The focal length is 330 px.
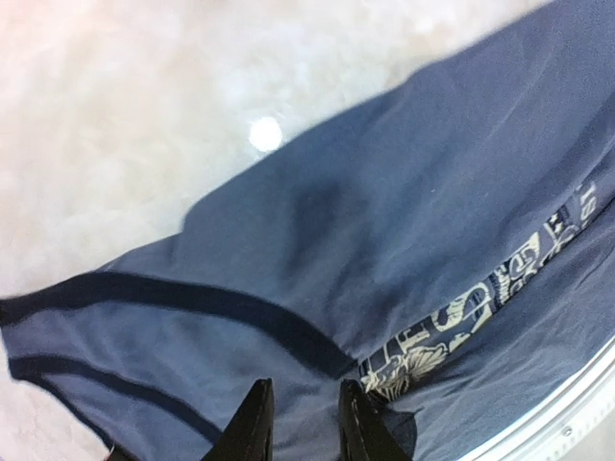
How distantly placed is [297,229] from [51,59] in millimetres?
199

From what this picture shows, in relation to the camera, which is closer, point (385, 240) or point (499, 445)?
point (385, 240)

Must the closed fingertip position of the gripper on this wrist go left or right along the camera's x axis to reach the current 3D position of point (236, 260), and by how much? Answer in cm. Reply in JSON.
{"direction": "left", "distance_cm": 3.7}

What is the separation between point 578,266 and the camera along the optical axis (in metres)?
0.182

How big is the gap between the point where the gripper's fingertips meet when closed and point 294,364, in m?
0.095

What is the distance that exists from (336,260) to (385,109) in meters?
0.085

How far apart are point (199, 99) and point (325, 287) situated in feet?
0.401

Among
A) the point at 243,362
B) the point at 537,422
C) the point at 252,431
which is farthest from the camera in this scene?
the point at 537,422

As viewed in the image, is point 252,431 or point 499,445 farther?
point 499,445

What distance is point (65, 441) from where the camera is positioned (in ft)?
0.641

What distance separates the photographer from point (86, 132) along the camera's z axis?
0.525 ft

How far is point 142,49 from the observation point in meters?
0.154

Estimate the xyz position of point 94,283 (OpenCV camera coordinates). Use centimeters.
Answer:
(-13.2, 3.6, 17.4)

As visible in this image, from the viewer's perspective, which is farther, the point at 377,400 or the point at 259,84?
the point at 377,400

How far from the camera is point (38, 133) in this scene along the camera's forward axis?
15.8 centimetres

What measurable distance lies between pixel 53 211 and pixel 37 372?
138 millimetres

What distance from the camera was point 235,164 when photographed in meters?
0.166

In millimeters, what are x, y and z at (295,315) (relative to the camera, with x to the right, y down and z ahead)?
(-5, 49, 176)

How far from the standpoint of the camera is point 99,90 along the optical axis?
157 millimetres

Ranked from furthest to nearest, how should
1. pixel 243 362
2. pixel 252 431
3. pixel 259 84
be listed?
pixel 243 362 → pixel 259 84 → pixel 252 431

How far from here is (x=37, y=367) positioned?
7.16 inches

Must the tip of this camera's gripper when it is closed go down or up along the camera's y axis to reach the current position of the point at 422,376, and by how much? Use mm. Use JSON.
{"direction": "down", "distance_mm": 47}

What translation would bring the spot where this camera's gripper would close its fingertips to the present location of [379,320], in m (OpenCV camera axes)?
(0.041, 0.001, 0.084)

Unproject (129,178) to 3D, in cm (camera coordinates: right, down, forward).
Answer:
(-9.9, -2.7, 16.5)

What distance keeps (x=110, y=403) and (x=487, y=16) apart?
1.217ft

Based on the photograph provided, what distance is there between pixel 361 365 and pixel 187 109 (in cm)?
17.7

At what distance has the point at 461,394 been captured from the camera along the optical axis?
192mm
